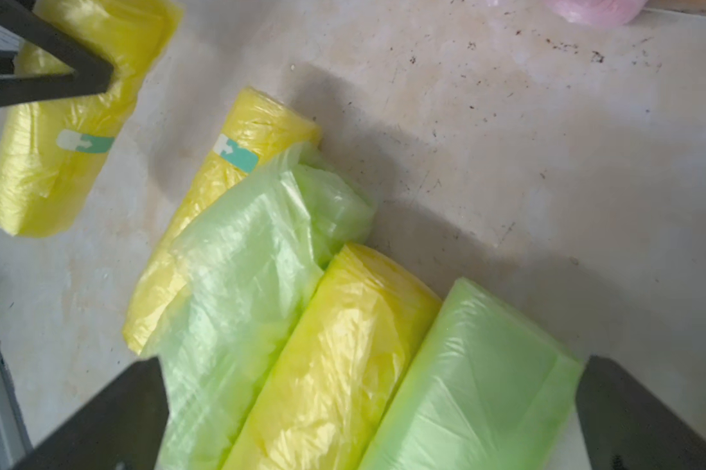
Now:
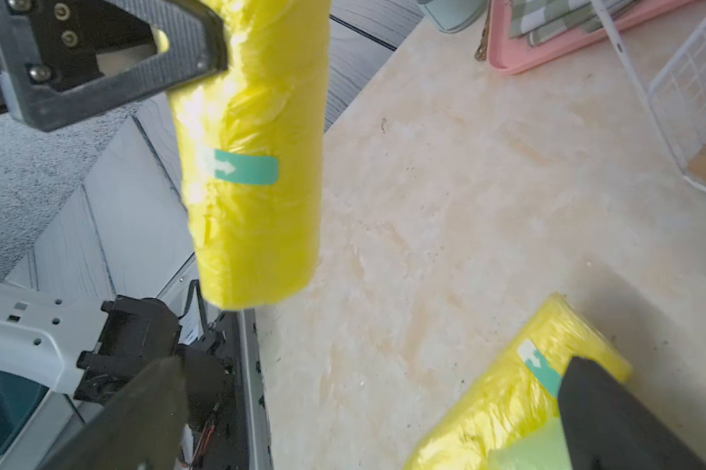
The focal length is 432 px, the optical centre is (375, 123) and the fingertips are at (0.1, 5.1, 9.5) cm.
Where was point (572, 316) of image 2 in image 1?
[264, 99]
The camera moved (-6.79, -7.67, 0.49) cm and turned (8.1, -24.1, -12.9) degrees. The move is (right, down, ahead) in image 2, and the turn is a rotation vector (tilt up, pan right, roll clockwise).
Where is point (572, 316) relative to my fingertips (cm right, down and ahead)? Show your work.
Same point in image 1: (264, 99)
Lens distortion: small, but non-square pixels can throw off triangulation
Depth ≈ 22.8 cm
Right of the camera ≈ 10.4 cm
Down from the camera ≈ 9.5 cm
From the fingertips = (right, down, depth) − fingertips = (10.4, 9.5, 22.8) − (0.1, 5.1, 9.5) = (10.3, 4.4, 13.3) cm
Would closing now pinch that exact spot? no
